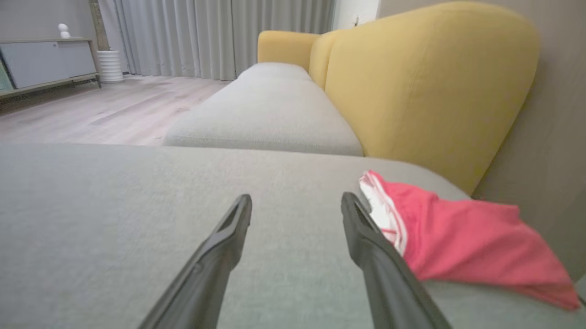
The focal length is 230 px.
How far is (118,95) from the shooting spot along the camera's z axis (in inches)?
88.75

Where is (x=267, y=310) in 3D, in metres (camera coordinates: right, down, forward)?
(-0.021, 0.100, 0.174)

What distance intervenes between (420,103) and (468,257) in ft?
1.36

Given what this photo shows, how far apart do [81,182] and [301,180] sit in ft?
0.95

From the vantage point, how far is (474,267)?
207 mm

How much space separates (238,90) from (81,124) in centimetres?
132.0

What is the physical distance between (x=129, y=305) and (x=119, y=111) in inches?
86.61

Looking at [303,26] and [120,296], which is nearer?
[120,296]

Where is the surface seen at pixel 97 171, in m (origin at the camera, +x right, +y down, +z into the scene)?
(-0.274, -0.016, 0.309)

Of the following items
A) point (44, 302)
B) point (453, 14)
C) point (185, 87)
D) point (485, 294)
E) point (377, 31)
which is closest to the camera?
point (44, 302)

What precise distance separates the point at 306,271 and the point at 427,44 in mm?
532

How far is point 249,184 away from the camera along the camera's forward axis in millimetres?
311

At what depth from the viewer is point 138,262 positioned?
0.19 meters

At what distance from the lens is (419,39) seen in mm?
479

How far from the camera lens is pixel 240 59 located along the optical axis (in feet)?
11.12

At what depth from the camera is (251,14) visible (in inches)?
122.04

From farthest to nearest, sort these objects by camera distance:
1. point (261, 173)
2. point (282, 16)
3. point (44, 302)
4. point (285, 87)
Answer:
point (282, 16) → point (285, 87) → point (261, 173) → point (44, 302)

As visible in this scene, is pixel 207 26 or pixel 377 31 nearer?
pixel 377 31

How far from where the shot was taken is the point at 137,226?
0.23 meters

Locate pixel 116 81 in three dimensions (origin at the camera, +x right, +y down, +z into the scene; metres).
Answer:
(-2.285, -1.306, 2.824)

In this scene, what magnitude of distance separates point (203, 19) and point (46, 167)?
3.71 meters

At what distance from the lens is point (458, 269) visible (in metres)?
0.20

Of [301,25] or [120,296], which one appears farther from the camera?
[301,25]
